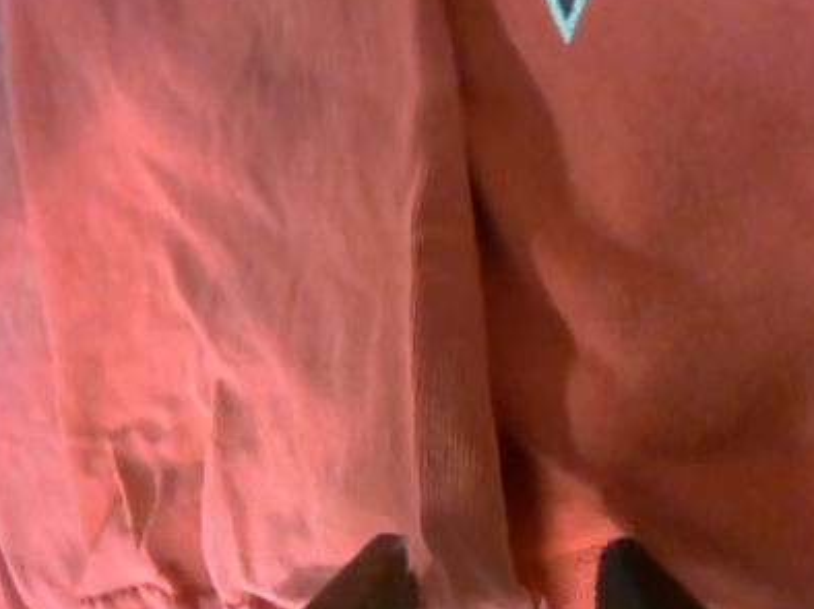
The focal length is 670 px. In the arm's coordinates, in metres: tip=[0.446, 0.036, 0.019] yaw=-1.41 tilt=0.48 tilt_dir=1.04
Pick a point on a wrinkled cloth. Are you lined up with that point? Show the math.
Wrinkled cloth: pixel (354, 252)
Going straight down, the gripper lands at: (516, 551)
Offset right in the image: about -0.033 m
Offset up in the image: about 0.044 m
Image right, in the arm's axes = (cos(yaw), sin(yaw)) = (cos(-1.41), sin(-1.41)) = (0.160, -0.987)
Image up, in the arm's axes = (-sin(yaw), cos(yaw)) = (0.987, 0.160)
Move = offset right * image right + offset up * image up = -0.033 * (0.160, -0.987) + 0.044 * (0.987, 0.160) = (0.038, 0.040) m
New position = tip + move = (0.446, 0.036) + (0.038, 0.040) = (0.484, 0.076) m
Distance to move = sqrt(0.038^2 + 0.040^2) = 0.055 m
Lined up (within 0.02 m)? 0.055 >= 0.02, so no
